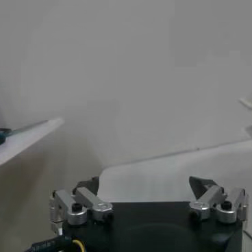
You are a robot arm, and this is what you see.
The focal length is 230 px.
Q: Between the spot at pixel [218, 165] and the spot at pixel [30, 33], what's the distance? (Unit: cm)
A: approximately 67.1 cm
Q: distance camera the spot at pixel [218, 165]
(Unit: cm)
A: approximately 58.1 cm
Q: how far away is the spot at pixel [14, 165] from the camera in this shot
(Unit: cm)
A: approximately 83.1 cm
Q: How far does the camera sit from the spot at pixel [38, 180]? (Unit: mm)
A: approximately 833 mm
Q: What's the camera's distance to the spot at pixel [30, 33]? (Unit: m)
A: approximately 0.697 m
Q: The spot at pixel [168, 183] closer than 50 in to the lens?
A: yes
